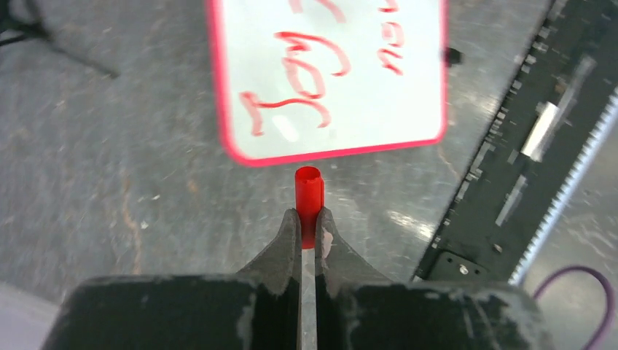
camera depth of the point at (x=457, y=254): 16.8 inches
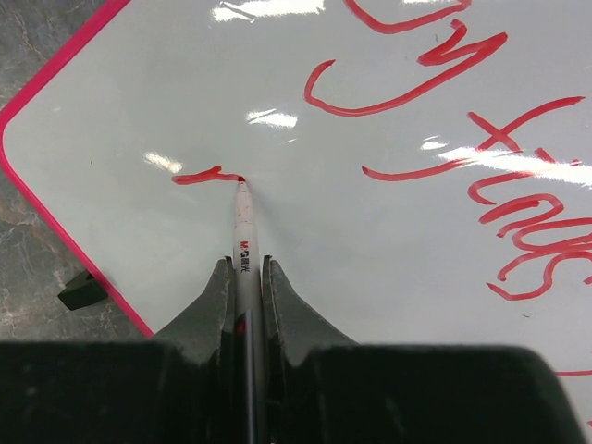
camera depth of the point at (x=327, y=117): 6.6 inches
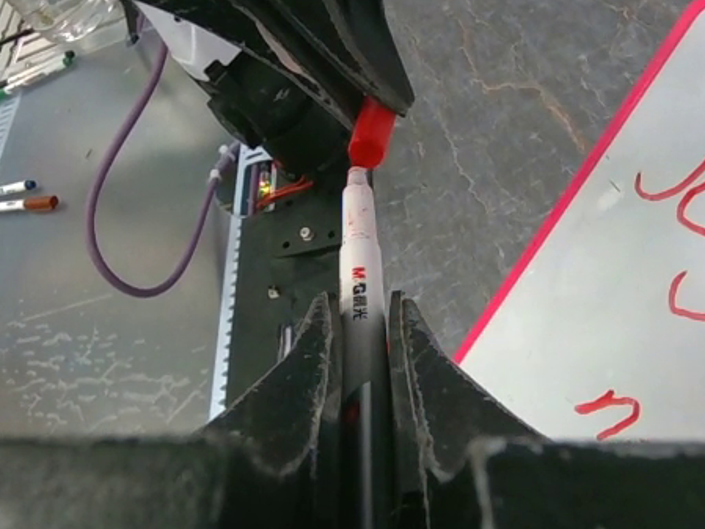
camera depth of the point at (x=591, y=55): 20.2 inches
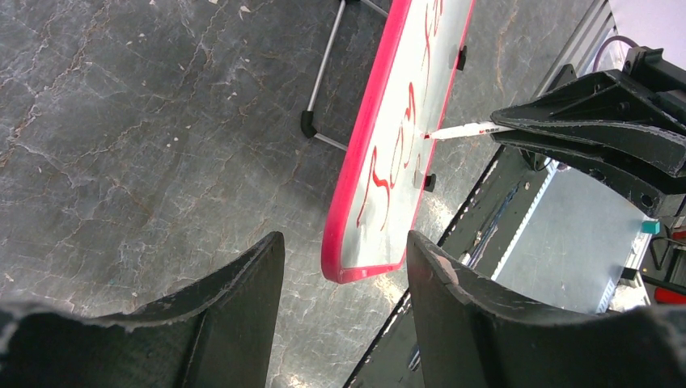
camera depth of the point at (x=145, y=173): 10.2 inches
